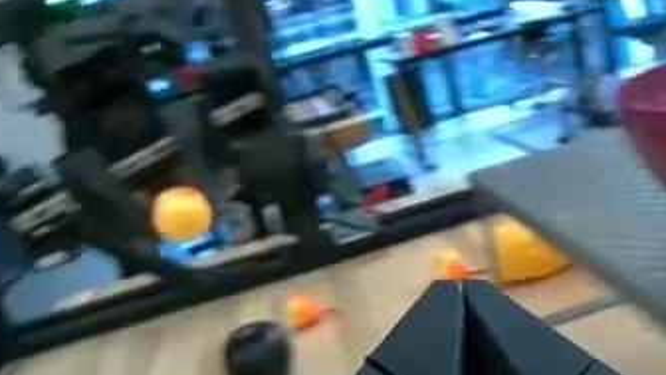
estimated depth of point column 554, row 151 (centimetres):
46
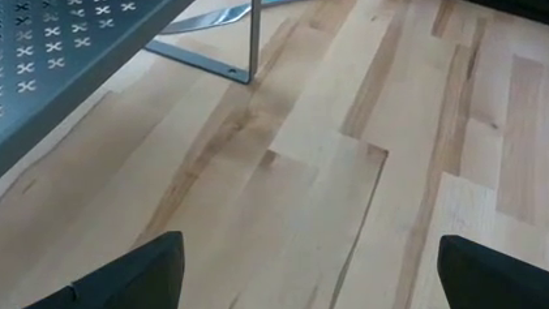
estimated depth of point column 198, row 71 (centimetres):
38
